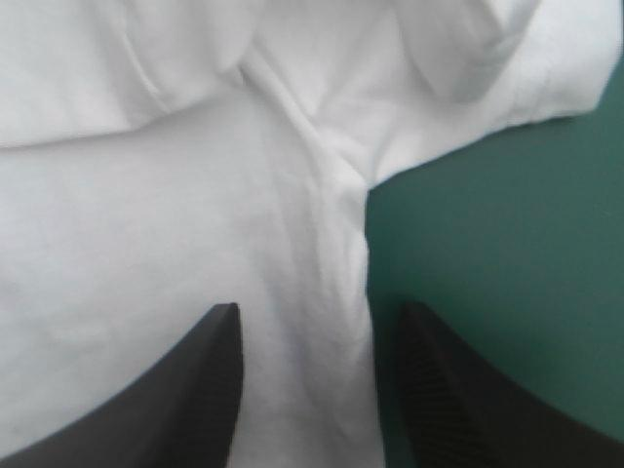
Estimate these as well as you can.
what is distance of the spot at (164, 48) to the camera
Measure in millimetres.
126 mm

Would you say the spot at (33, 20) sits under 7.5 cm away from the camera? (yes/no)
no

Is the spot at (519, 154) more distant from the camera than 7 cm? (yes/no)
yes

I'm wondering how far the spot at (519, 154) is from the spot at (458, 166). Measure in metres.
0.015 m

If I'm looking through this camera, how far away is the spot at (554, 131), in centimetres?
12.4 cm

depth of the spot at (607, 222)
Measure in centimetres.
12.3 cm

